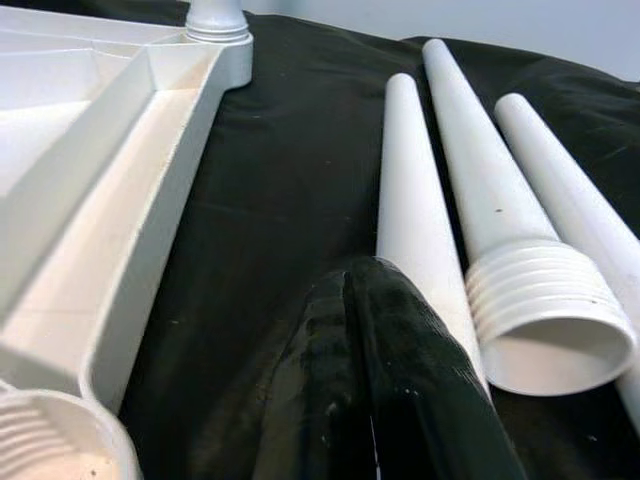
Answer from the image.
Relative to the camera, is the surface at (509, 211) nearer than the surface at (467, 179)? (Y/N)
Y

Estimate how far from the lens the surface at (487, 179) is. (in centimetres) Round it. Number only.
19

how far away is the surface at (467, 179) from the surface at (487, 179)
(in centimetres) Round it. Number only.
1

What depth would a depth sensor at the camera report for the surface at (77, 302) in centimetres? Round it. Number only.
15

